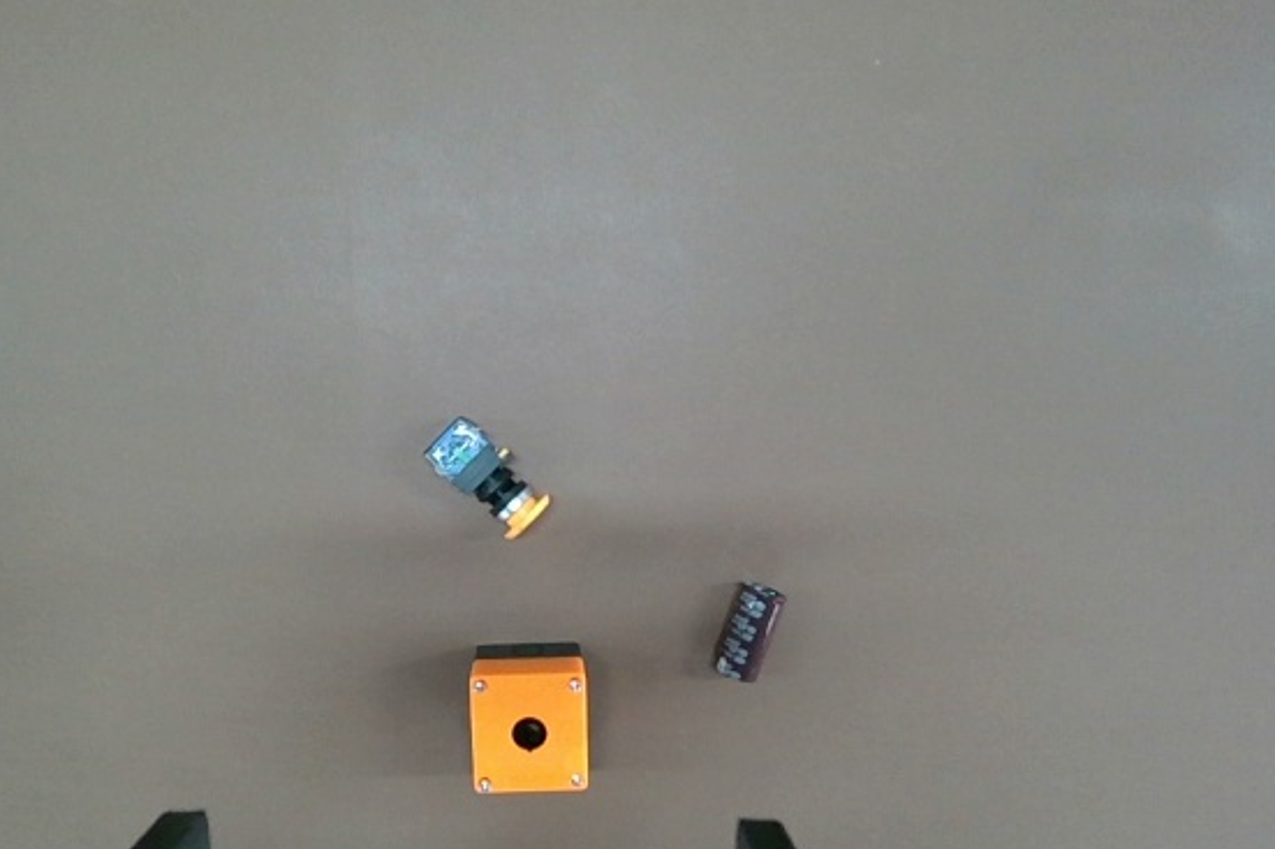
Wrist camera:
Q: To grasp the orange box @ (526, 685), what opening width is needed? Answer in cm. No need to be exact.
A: about 7 cm
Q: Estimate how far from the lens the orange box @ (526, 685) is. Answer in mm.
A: about 554 mm
